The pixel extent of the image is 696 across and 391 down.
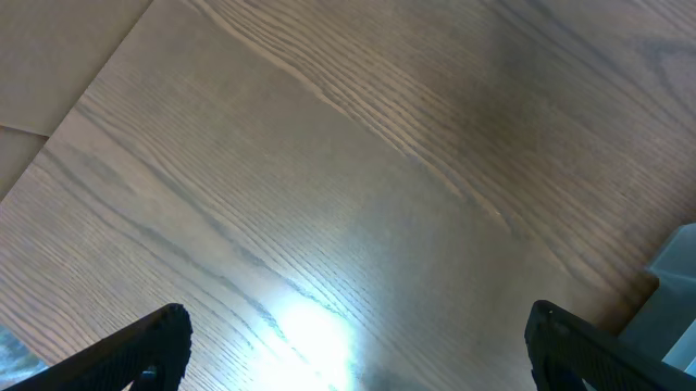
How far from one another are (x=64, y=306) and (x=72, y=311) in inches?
0.44

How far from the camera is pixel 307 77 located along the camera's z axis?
1.360 ft

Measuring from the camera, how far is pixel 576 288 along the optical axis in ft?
1.217

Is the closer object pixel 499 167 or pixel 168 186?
pixel 499 167

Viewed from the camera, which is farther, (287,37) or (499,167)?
(287,37)

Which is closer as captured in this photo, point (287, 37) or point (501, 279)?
point (501, 279)

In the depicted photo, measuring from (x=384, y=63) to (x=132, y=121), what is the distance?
1.030 ft

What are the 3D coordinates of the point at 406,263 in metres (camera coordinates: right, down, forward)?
(0.060, 0.074, 0.388)

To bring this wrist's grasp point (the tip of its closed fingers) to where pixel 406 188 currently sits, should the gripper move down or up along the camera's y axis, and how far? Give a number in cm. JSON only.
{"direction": "up", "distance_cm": 4.2}

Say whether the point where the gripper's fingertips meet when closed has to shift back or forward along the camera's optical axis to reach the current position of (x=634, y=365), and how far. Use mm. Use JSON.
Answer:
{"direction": "back", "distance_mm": 35}

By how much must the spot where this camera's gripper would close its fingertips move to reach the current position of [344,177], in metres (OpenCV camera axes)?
(-0.007, -0.055, 0.306)

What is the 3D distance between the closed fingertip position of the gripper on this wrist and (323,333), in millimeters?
319

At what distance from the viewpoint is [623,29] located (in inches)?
15.24

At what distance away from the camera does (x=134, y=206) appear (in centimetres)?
42.0

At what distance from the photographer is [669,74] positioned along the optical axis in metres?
0.379

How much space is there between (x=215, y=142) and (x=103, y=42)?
190 mm

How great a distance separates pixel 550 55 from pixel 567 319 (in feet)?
1.328

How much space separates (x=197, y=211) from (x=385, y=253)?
0.735 feet

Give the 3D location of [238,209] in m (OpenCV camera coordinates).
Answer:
(-0.130, 0.015, 0.409)

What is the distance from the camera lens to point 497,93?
39.4cm

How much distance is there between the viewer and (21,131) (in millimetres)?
415

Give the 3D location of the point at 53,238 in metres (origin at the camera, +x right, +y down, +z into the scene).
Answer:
(-0.363, 0.052, 0.426)

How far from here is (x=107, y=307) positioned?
16.27 inches

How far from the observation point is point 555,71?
39.1cm

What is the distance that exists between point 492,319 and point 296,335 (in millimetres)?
213
